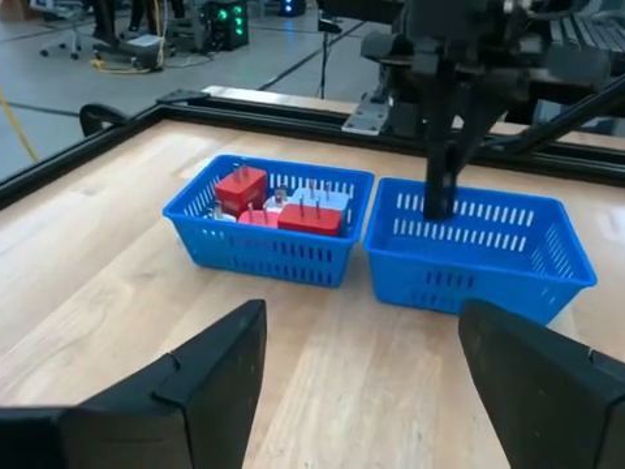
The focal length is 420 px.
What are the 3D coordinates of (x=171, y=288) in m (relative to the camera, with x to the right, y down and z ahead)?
(-0.112, 0.043, 0.336)

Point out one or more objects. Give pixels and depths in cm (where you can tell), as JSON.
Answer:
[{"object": "long blue plastic compartment tray", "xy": [560, 275]}, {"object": "red block", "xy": [244, 189], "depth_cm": 35.6}]

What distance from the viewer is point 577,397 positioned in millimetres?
63

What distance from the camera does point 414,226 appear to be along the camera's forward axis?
1.263 feet

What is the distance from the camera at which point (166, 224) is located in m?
0.409

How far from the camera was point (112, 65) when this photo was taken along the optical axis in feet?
13.019

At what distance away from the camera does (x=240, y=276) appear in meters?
0.349

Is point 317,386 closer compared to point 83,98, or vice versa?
point 317,386

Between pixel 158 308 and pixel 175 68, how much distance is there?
13.374 feet

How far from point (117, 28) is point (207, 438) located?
516.4 centimetres

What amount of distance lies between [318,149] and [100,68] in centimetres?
408.9

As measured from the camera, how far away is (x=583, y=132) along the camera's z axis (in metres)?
0.634

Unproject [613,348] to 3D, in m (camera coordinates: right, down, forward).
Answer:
(0.213, 0.081, 0.289)

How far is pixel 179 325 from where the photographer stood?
30.5 centimetres

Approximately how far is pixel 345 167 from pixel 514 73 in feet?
0.834

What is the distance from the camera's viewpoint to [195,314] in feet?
1.029

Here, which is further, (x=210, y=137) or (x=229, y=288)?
(x=210, y=137)
